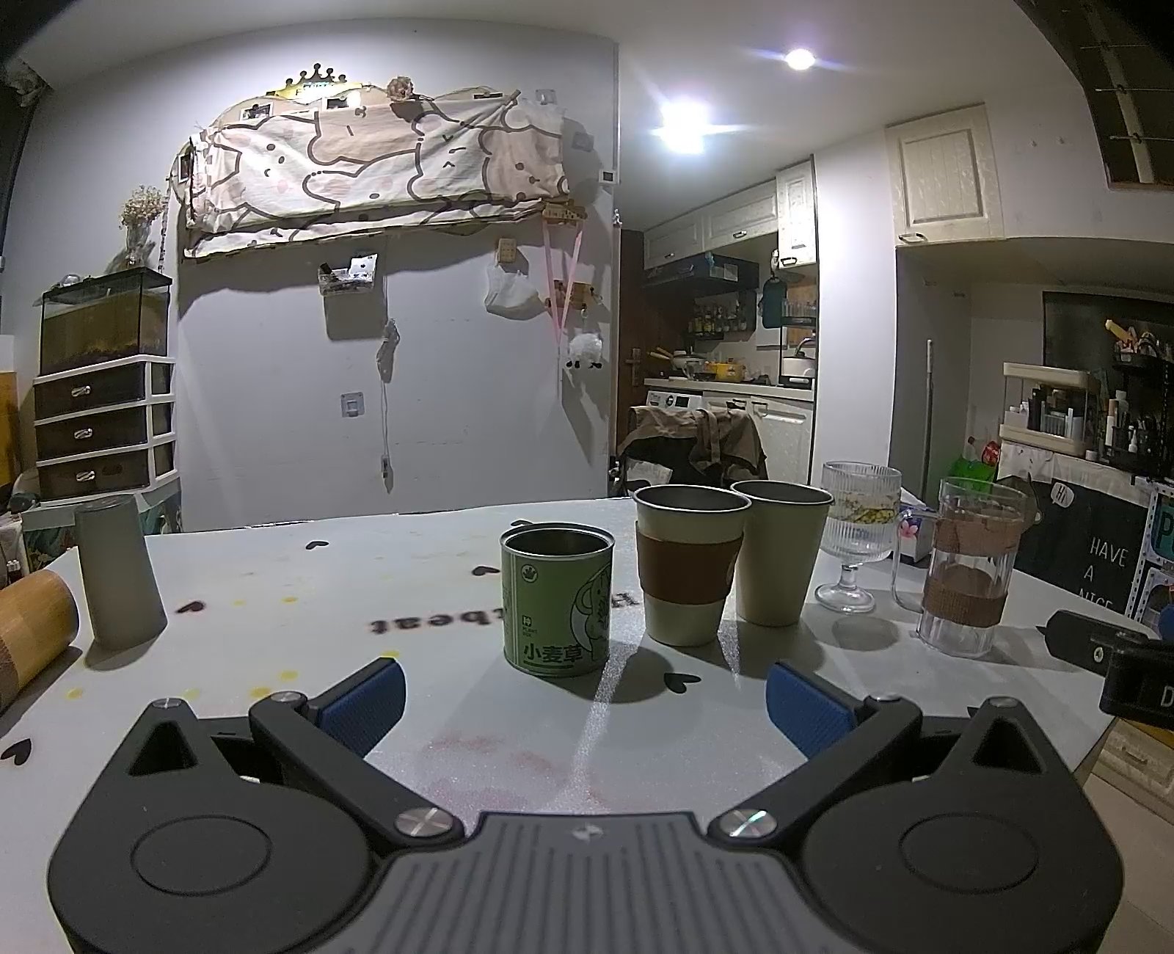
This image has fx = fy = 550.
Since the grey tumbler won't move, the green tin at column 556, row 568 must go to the left in the image to meet it.
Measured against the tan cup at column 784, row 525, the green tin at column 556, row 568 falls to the left in the image.
